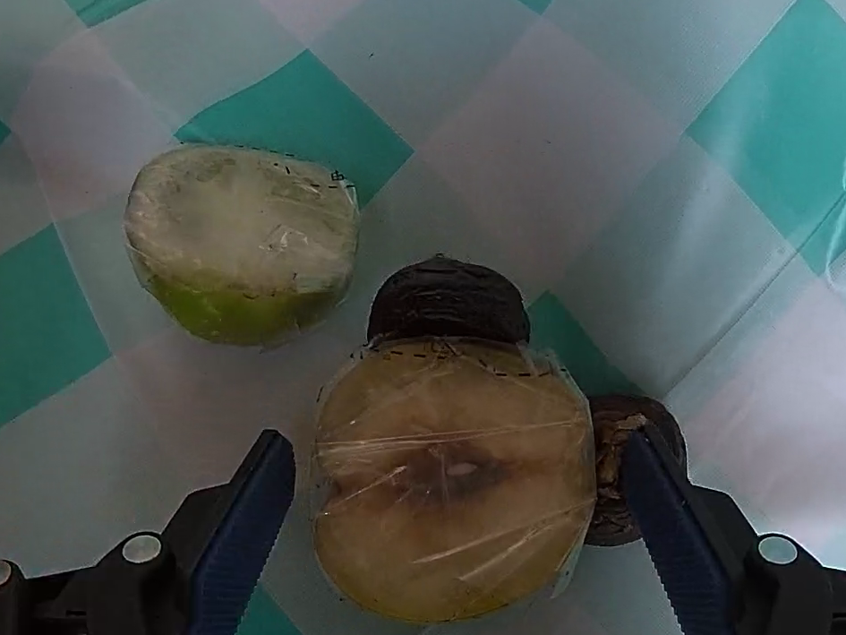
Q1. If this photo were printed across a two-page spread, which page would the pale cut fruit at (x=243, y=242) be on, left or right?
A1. left

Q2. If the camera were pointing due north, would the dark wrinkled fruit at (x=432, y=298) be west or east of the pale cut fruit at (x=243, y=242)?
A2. east

